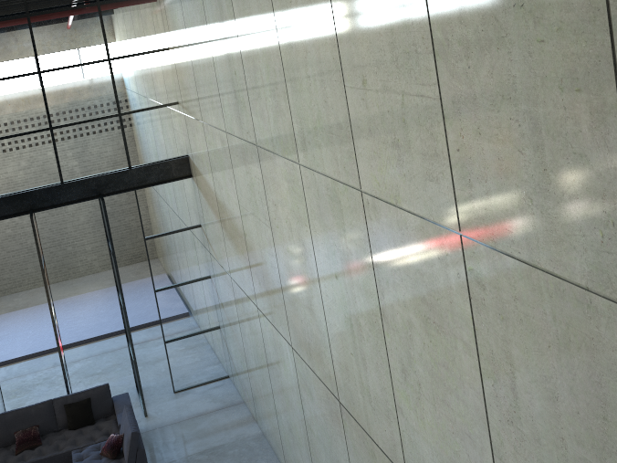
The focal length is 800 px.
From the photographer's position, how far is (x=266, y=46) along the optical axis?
7.25m

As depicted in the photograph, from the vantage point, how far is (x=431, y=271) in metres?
5.13

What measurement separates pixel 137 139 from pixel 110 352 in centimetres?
501

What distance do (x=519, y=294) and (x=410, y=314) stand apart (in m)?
1.50

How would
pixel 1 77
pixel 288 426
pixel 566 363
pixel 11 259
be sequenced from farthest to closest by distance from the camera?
pixel 11 259
pixel 1 77
pixel 288 426
pixel 566 363

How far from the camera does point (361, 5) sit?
5.06 m

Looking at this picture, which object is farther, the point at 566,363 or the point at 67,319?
the point at 67,319

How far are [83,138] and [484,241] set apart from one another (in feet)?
30.1

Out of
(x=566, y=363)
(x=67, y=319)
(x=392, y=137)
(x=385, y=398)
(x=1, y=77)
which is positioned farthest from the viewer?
(x=67, y=319)

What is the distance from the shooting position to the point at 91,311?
17773 mm

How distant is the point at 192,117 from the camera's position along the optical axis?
11824 mm

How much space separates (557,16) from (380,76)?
1.88m

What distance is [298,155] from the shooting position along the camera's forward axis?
23.6ft

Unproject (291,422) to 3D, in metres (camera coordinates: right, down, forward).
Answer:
(-0.22, 2.25, 10.06)

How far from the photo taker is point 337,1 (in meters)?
5.41

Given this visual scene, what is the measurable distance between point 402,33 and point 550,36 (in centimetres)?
138

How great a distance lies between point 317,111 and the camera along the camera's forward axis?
6390 mm

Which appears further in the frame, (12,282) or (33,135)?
(12,282)

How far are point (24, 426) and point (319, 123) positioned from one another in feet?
25.9

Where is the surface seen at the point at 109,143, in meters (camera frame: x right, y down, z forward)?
(-3.15, -1.36, 12.43)

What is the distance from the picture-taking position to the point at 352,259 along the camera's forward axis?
648 cm

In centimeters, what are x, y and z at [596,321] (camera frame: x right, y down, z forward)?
(123, 37, 366)

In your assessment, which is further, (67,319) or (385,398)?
(67,319)
